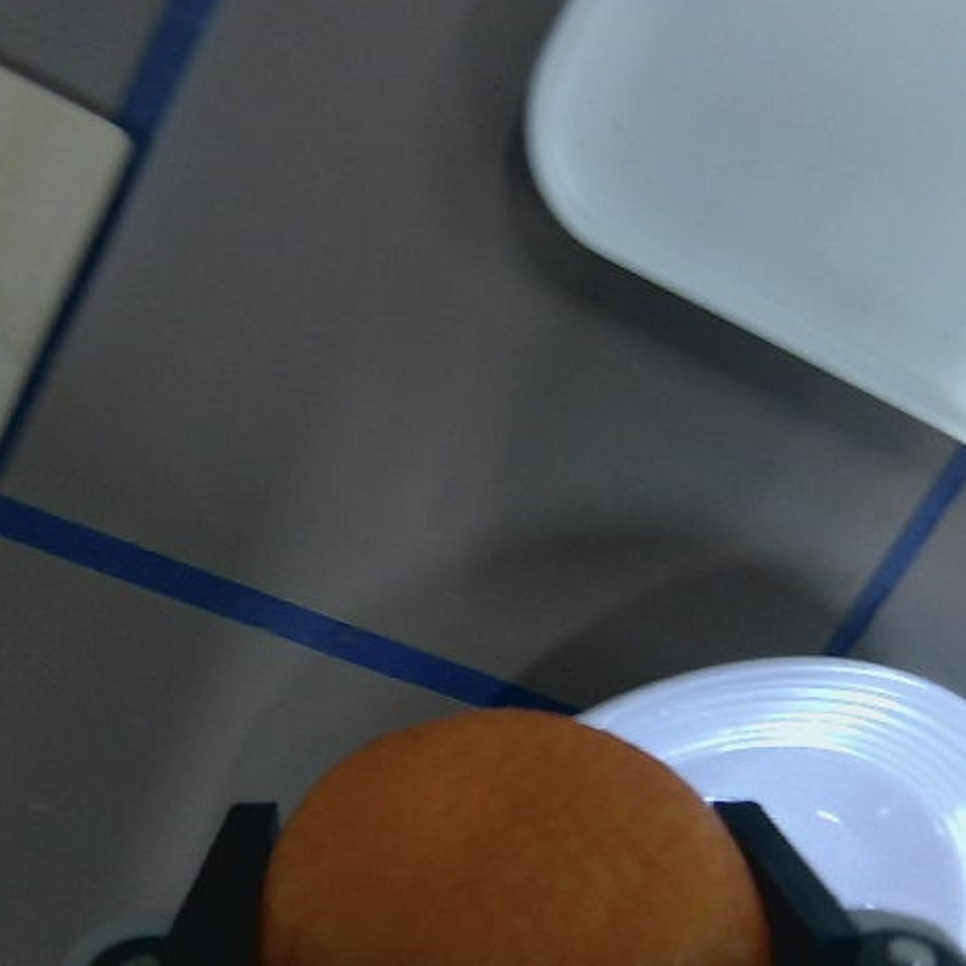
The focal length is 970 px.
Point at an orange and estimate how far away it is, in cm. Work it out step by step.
Pixel: (497, 852)
Endpoints: (274, 853), (737, 853)
Apparent size = 737 - 274 = 463 px
True size: about 6.1 cm
Depth = focal length * true size / apparent size = 970 * 6.1 / 463 = 12.8 cm
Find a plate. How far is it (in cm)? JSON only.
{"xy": [904, 798], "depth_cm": 27.9}
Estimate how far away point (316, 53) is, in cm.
21.3
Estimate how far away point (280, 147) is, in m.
0.217
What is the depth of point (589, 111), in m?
0.224
